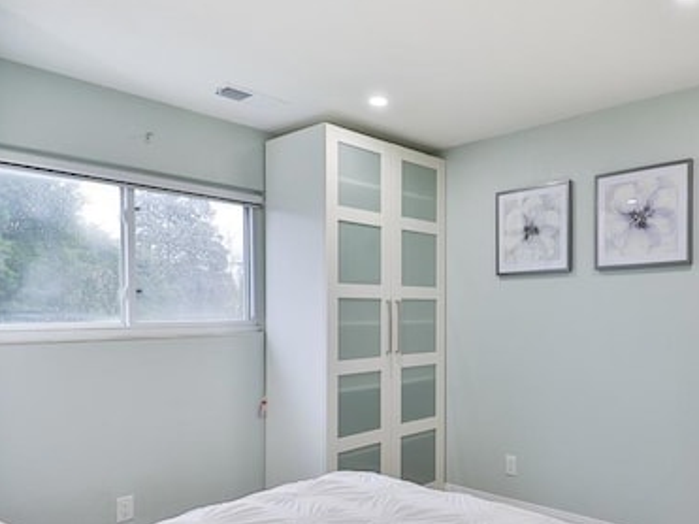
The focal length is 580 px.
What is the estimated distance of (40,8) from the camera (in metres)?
2.42

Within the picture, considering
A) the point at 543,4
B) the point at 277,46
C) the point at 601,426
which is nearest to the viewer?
the point at 543,4

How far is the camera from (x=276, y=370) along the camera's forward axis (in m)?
3.62

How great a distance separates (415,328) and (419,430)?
0.70 m

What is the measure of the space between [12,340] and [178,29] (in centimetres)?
158

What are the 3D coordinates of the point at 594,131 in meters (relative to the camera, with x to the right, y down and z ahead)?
(1.46, -0.77, 3.35)

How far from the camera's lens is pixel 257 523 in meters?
1.94

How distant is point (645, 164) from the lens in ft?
10.2

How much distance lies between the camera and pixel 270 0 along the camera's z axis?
228cm

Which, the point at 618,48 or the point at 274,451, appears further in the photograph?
the point at 274,451

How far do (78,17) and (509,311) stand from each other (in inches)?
109

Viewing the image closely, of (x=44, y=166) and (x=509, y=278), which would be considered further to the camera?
(x=509, y=278)

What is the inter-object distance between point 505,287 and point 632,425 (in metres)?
1.15

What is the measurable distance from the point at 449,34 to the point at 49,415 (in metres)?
2.54

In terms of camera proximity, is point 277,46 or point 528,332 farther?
point 528,332

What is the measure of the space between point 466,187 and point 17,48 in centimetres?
264

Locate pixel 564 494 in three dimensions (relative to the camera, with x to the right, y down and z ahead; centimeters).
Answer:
(132, 142, 333)

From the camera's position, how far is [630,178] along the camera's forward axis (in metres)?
3.15

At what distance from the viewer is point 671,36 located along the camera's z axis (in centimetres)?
242

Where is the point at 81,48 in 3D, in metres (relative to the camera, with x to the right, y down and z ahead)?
(-1.17, -0.94, 2.75)

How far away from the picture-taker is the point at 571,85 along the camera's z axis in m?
2.98

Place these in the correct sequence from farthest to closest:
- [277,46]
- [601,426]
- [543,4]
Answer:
[601,426]
[277,46]
[543,4]

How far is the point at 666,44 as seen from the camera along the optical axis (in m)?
2.49
